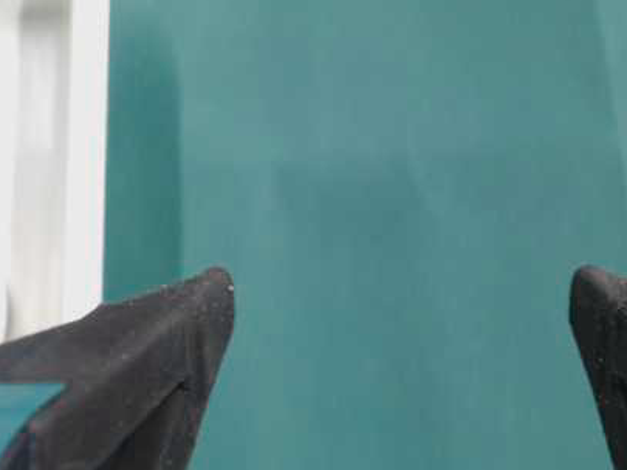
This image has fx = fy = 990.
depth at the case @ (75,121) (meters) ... 0.280
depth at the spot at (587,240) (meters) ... 0.299
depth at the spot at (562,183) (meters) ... 0.307
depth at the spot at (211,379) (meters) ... 0.156
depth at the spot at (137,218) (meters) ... 0.315
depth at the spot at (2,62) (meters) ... 0.339
